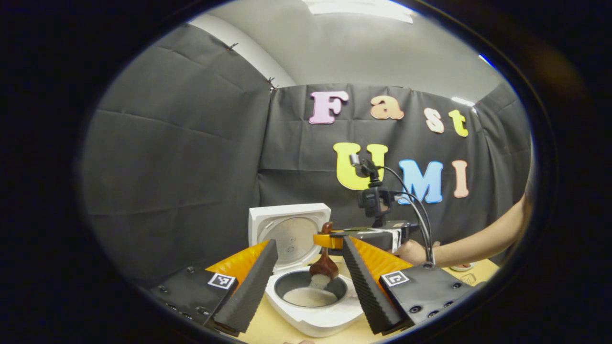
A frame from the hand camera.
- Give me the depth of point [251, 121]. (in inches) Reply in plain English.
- From the lens, point [251, 121] is about 37.6 inches away.
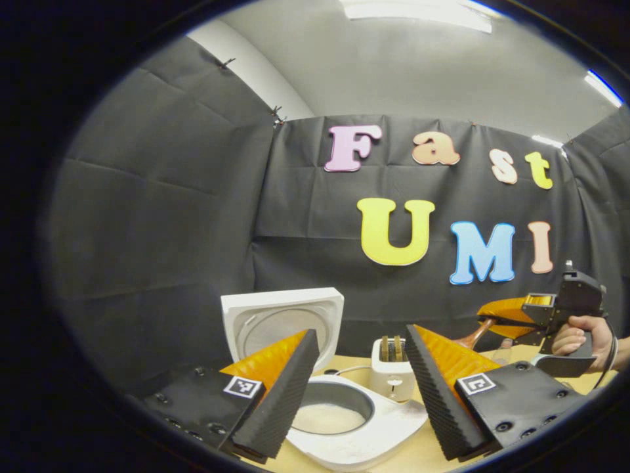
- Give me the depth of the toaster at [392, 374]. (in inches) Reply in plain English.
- From the lens, the toaster at [392, 374] is about 16.7 inches away.
